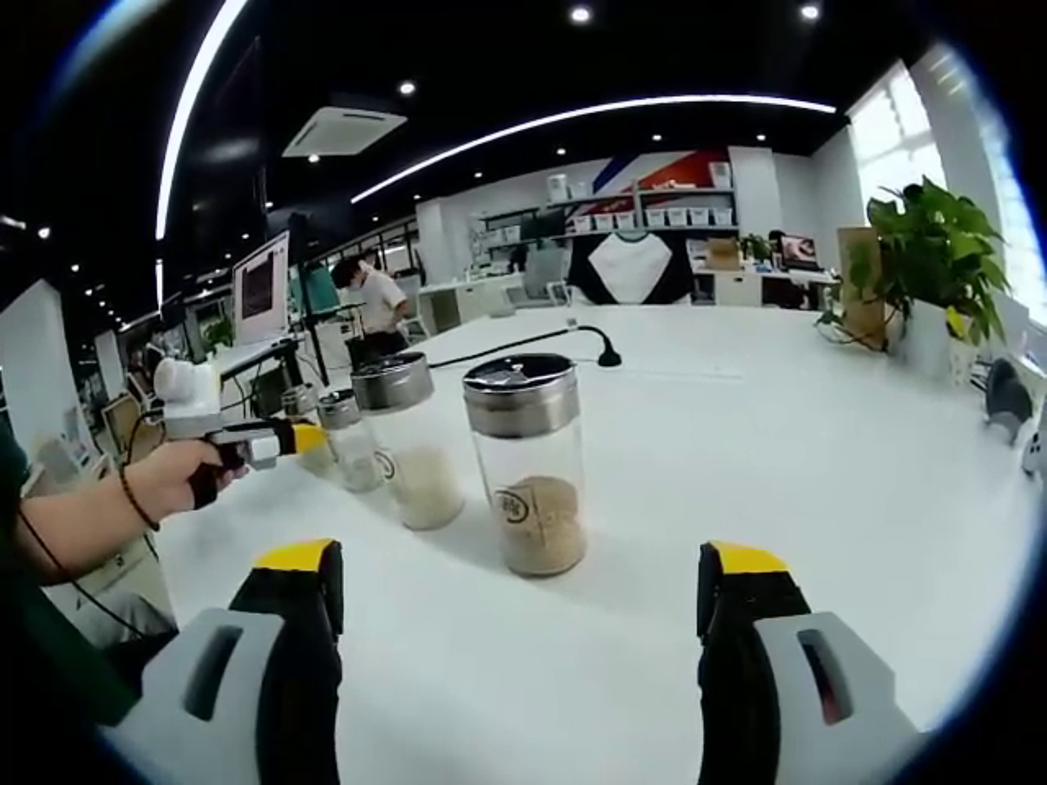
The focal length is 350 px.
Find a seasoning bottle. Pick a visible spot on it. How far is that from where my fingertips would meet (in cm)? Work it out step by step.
Where the fingertips would meet: at (548, 533), depth ≈ 12.8 cm
Seasoning bottle: at (521, 396), depth ≈ 14.5 cm
Ahead = object depth - fingertip depth = 14.5 - 12.8 = 1.7 cm
Right of the fingertips ≈ -1.1 cm
Down from the fingertips ≈ -5.4 cm
Distance = √(ahead² + right² + down²) = √(1.7² + (-1.1)² + (-5.4)²) = 5.8 cm
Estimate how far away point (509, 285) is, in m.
3.620
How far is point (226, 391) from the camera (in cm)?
114.0
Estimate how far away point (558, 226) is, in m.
3.540
